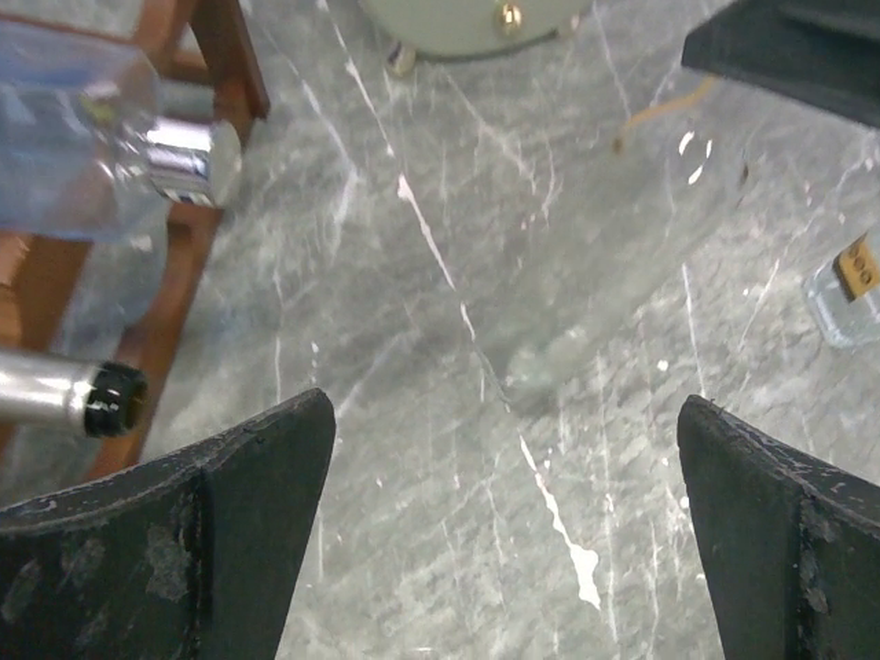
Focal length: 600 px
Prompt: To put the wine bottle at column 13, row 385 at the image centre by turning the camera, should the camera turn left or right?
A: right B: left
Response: B

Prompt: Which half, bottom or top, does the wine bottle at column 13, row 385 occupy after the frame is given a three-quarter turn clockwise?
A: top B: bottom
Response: B

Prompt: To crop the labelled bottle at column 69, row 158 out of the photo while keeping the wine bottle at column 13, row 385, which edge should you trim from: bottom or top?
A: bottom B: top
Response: B

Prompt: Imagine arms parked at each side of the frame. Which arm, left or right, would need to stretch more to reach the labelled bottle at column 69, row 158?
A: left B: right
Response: B

